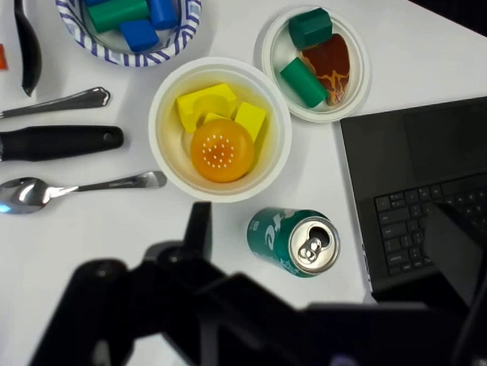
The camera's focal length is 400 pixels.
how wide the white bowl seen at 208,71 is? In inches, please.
Somewhere near 6.0 in.
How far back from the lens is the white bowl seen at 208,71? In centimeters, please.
Looks like 41.8 cm.
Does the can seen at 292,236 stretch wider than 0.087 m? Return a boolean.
False
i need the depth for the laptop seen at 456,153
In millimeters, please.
It's roughly 566 mm from the lens.
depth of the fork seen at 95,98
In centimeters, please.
Its depth is about 44.2 cm.
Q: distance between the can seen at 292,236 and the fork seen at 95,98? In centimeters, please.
approx 26.4 cm
